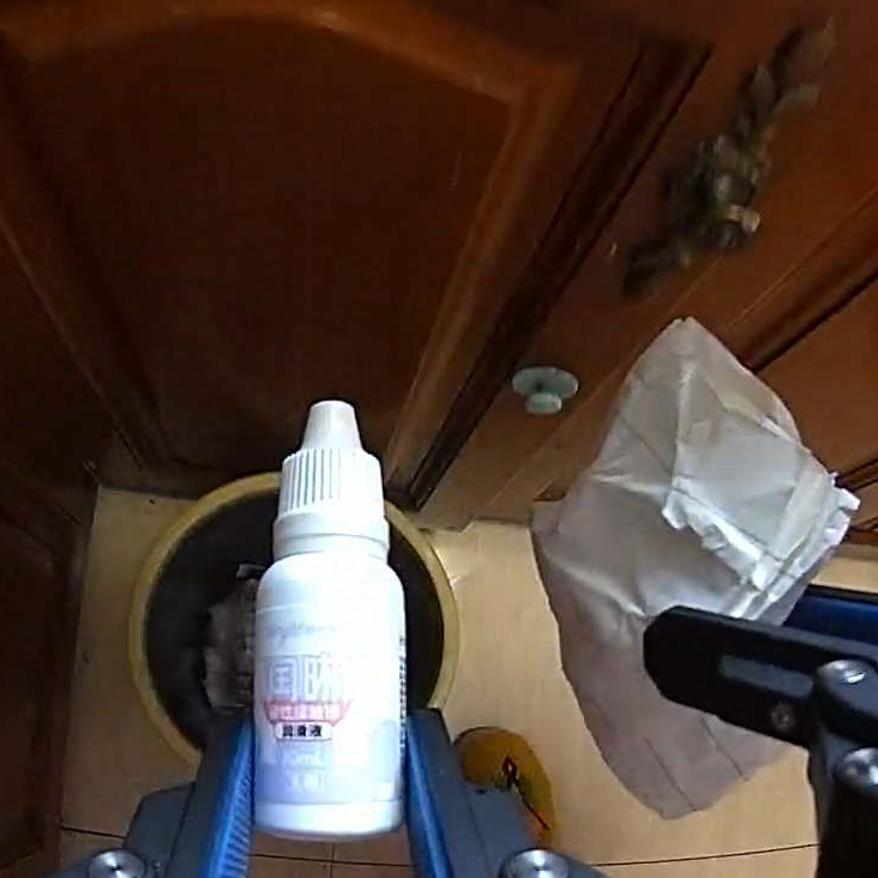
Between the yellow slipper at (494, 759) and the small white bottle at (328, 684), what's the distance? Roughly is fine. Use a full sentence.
The distance of the yellow slipper at (494, 759) from the small white bottle at (328, 684) is about 65 centimetres.
